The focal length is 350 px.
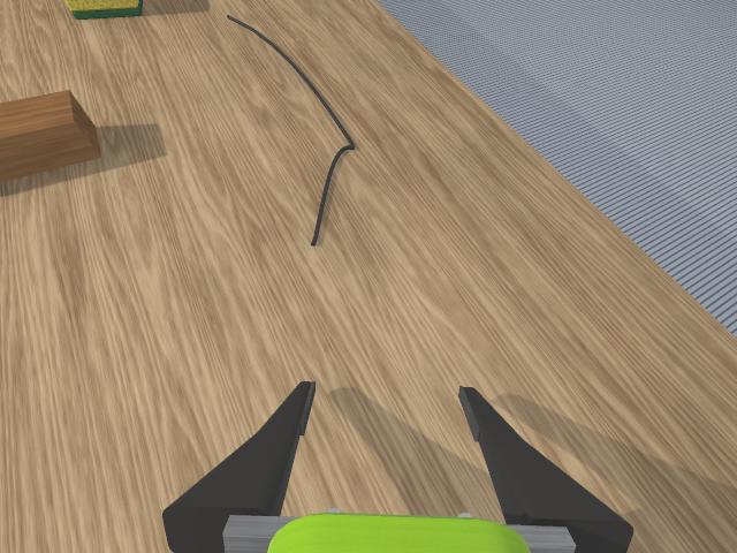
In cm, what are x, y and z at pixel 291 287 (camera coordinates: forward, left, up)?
(20.2, 4.5, -0.6)

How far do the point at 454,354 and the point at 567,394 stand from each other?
0.201 feet

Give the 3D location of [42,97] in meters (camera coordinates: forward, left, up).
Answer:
(0.225, 0.211, 0.116)

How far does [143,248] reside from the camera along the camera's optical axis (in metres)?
0.208

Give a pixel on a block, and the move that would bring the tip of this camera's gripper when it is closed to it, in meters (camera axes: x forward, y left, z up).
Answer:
[44, 135], offset (0.048, 0.209, 0.141)

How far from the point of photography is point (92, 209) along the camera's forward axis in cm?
22.0

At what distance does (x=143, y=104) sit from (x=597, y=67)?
1849 millimetres

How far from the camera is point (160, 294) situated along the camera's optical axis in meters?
0.195

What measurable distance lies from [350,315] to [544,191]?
6.74 inches

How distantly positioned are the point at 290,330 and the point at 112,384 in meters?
0.088

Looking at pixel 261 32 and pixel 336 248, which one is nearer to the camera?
pixel 336 248

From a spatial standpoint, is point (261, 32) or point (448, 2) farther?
point (448, 2)

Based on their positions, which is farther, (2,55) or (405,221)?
(2,55)

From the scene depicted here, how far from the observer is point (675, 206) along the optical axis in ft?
3.663

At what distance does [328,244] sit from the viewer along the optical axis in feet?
0.717

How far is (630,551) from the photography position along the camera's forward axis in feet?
0.496

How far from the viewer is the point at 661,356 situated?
19.7 centimetres

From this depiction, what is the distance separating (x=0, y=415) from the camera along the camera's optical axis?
0.526 ft
